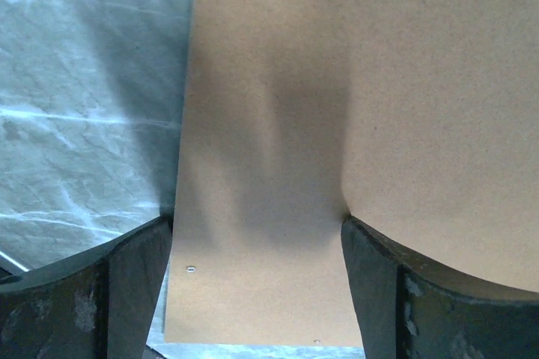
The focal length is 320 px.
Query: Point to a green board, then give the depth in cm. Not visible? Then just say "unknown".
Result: unknown
Query: Find a brown board. Give the pixel, then the depth in cm. Not visible? Then just say "unknown".
Result: <415, 112>, 10.6 cm
